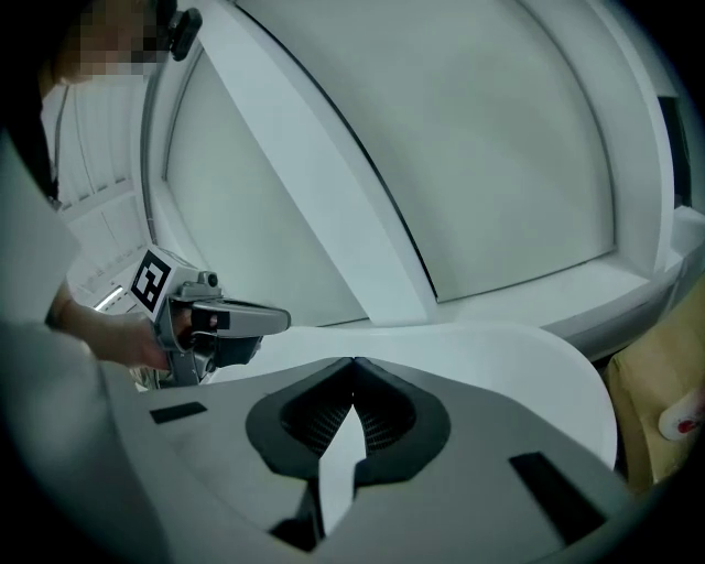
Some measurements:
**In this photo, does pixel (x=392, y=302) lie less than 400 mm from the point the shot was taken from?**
no

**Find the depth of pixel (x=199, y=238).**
I'd estimate 49.8 in.

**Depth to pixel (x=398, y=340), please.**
20.4 in, roughly.

